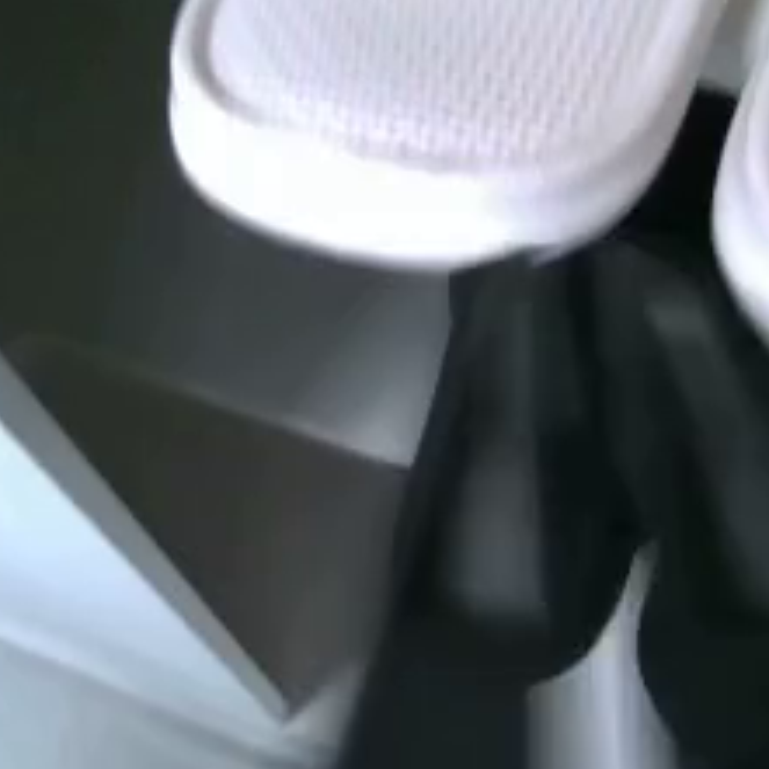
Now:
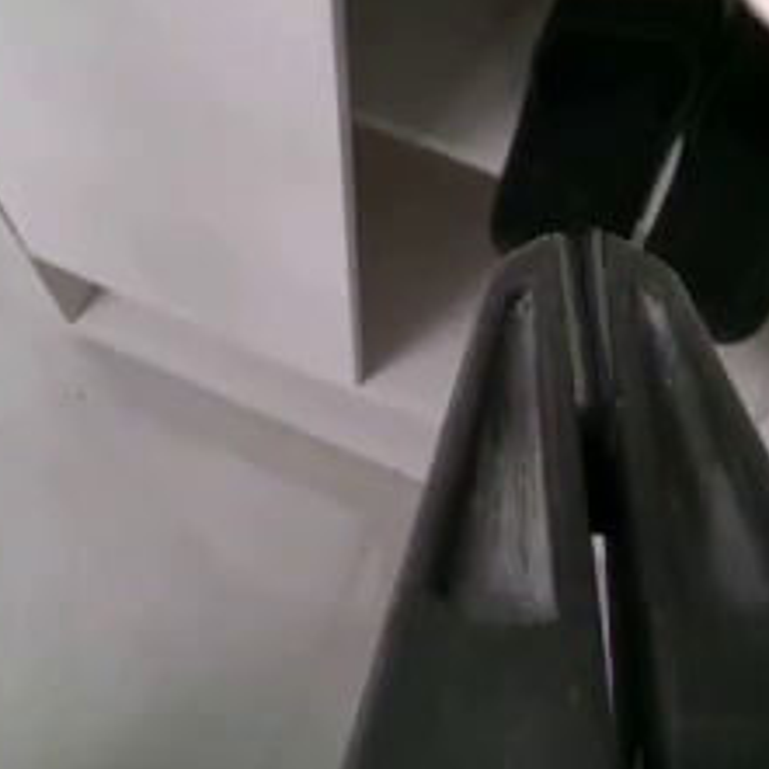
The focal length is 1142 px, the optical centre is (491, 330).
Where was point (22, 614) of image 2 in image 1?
out of view
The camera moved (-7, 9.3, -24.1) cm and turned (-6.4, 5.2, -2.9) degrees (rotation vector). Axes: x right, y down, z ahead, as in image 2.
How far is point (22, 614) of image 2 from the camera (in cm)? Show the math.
Same point in image 1: out of view, so can't triangulate
Depth by eye ≈ 90.2 cm
